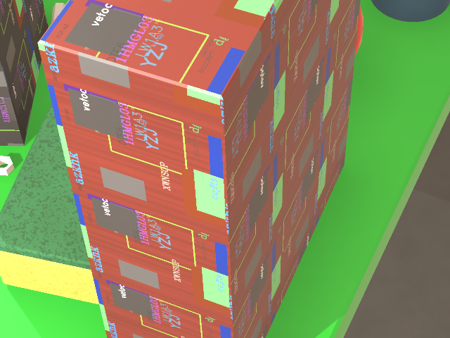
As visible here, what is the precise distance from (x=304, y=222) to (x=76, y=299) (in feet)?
0.395

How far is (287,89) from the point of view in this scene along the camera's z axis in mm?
407

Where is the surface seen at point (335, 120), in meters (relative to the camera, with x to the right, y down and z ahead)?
(0.054, -0.023, 0.521)

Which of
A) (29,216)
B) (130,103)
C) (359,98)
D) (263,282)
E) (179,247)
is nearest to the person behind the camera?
(130,103)

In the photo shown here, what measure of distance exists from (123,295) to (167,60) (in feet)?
0.505

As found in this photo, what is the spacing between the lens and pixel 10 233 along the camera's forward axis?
1.695ft

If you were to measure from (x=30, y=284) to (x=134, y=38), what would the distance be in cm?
22.3

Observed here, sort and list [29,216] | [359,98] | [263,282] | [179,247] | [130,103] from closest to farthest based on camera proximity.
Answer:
[130,103] → [179,247] → [263,282] → [29,216] → [359,98]

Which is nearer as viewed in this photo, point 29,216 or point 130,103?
point 130,103

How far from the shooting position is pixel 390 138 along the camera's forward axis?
0.596 metres

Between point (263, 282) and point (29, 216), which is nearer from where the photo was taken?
point (263, 282)

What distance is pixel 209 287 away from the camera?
428mm

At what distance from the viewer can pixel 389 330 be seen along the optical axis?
1.313 metres

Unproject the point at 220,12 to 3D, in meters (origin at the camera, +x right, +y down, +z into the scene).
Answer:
(-0.002, -0.052, 0.355)

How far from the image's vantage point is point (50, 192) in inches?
20.91

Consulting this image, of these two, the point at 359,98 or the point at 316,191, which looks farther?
the point at 359,98

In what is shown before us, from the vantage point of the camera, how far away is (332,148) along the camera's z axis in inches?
21.14

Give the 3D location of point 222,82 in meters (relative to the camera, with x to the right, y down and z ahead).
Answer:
(-0.001, -0.027, 0.335)

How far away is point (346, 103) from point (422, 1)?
0.134 m

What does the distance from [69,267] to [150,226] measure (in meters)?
0.115

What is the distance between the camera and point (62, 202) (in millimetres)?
527

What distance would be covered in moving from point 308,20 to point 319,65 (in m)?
0.046

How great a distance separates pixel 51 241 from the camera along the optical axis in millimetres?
513
